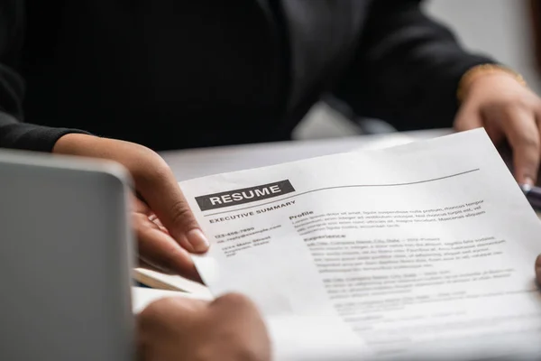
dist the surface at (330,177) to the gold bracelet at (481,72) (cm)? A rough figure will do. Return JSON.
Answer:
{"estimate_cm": 28}
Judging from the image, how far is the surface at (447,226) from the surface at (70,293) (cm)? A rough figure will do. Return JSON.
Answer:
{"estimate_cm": 26}
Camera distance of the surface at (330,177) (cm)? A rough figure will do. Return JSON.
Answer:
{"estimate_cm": 69}
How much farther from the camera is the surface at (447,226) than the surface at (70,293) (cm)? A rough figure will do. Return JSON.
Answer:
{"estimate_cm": 13}
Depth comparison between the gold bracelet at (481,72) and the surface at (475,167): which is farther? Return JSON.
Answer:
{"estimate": "gold bracelet at (481,72)"}
